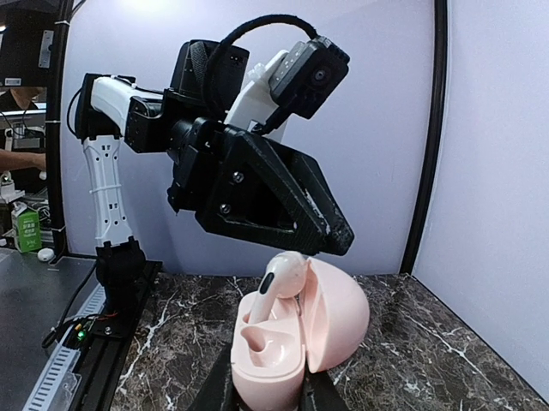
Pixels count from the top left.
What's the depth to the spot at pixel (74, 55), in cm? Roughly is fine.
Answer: 55
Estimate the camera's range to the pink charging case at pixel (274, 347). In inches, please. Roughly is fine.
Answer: 3
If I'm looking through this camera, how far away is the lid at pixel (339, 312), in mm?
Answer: 70
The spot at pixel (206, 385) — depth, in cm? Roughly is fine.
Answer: 7
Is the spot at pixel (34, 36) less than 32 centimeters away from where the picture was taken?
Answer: No.
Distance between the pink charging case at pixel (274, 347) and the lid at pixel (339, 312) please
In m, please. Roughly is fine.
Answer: 0.02
